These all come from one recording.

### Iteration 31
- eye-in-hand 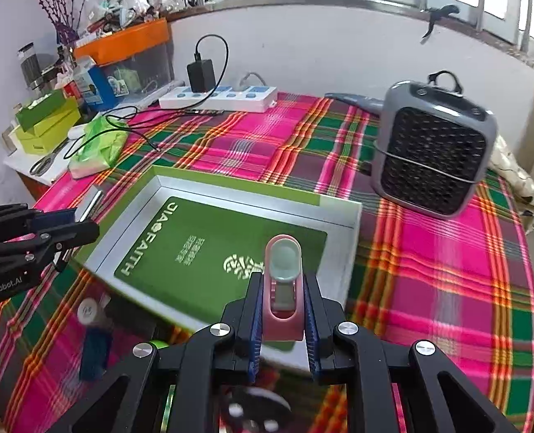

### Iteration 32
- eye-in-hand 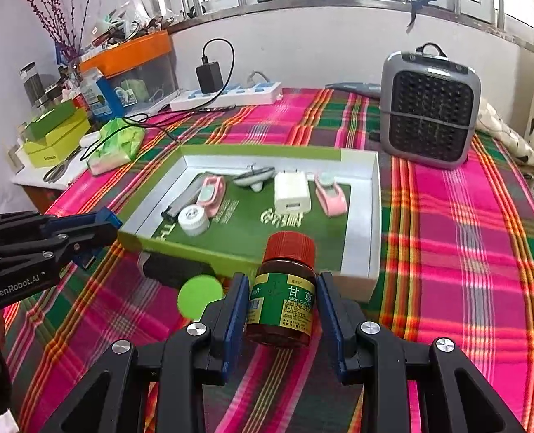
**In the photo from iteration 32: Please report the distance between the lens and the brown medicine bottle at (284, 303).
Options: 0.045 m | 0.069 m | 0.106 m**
0.106 m

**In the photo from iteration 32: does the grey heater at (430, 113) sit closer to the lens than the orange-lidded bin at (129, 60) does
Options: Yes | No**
Yes

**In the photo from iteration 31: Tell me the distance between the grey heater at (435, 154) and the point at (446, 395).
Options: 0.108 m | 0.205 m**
0.205 m

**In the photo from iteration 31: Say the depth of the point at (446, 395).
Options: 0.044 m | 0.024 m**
0.044 m

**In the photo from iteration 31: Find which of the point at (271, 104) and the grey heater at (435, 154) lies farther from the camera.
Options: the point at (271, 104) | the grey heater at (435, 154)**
the point at (271, 104)

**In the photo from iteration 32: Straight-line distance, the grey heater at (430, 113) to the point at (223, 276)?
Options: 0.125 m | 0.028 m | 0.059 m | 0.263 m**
0.263 m

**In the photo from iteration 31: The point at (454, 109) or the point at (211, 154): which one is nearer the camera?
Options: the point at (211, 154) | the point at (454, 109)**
the point at (454, 109)

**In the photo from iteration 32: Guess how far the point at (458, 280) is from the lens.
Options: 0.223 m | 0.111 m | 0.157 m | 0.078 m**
0.157 m

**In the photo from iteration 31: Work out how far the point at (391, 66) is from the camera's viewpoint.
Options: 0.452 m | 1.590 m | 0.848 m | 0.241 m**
0.452 m

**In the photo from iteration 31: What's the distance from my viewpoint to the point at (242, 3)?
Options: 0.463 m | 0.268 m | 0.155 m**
0.463 m

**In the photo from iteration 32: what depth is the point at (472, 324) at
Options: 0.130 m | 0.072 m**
0.130 m

